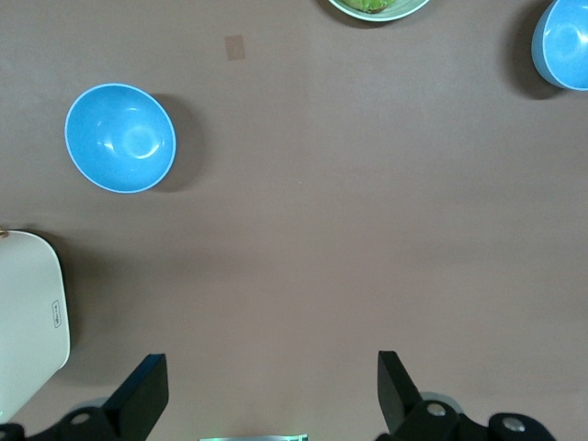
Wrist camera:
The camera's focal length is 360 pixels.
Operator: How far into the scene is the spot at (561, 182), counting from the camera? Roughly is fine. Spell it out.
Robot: five hundred forty-seven millimetres
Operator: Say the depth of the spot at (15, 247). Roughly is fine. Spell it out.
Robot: four hundred sixty millimetres
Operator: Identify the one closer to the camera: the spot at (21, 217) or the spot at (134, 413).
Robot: the spot at (134, 413)
